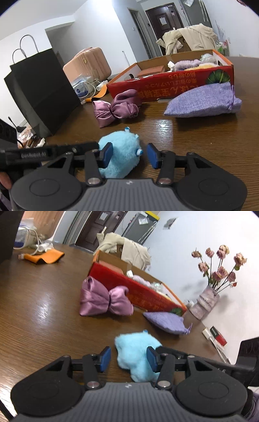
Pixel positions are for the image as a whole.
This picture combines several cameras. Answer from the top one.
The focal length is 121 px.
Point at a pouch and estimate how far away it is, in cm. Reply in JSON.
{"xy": [204, 102], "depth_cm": 16.3}
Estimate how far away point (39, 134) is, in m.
0.403
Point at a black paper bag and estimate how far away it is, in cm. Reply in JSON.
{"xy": [40, 91], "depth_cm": 35.4}
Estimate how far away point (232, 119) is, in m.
0.152
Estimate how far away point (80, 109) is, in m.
0.481
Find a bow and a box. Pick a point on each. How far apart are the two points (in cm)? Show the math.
Bow: pixel (116, 108), depth: about 25.6 cm
Box: pixel (170, 89), depth: about 25.3 cm
Difference across the image: about 12.5 cm
Depth difference = 25.6 - 25.3 = 0.3 cm
Total distance = sqrt(difference across the image^2 + depth difference^2) = sqrt(12.5^2 + 0.3^2) = 12.5 cm
